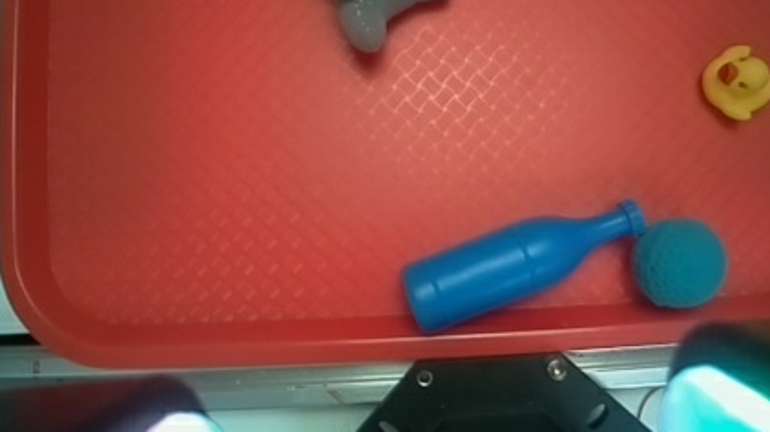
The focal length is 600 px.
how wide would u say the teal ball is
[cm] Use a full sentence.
The teal ball is approximately 4.1 centimetres in width.

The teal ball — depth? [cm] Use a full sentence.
The teal ball sits 26.1 centimetres from the camera.

